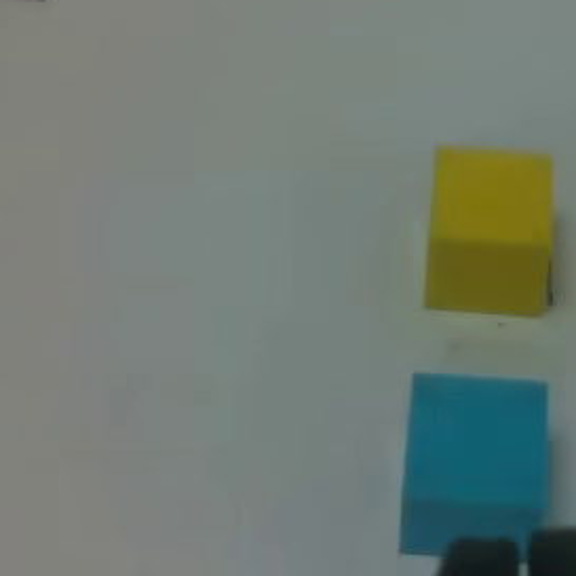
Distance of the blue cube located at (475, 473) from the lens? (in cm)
35.4 centimetres.
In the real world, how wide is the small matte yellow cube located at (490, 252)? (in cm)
3.9 centimetres.
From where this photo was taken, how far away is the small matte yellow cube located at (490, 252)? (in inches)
16.0 inches.
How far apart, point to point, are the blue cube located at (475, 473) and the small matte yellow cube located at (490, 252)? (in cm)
8.1 centimetres.
